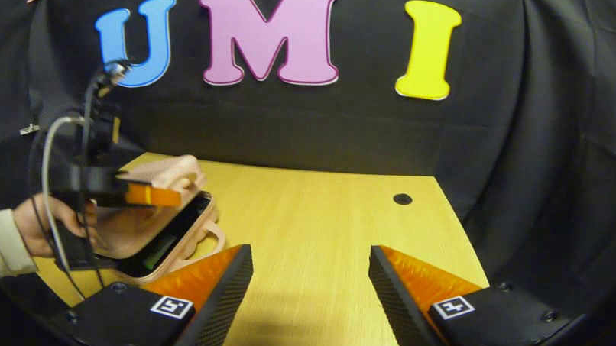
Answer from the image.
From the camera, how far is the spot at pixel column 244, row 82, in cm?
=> 57.7 centimetres.
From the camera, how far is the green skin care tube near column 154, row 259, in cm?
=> 39.3 centimetres.
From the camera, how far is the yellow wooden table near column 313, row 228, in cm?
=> 55.8 centimetres.
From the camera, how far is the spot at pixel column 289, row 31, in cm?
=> 48.4 centimetres.
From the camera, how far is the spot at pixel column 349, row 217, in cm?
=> 58.8 centimetres.
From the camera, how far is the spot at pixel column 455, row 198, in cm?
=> 76.5 centimetres.
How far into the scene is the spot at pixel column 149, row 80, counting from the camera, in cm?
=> 56.5 centimetres.
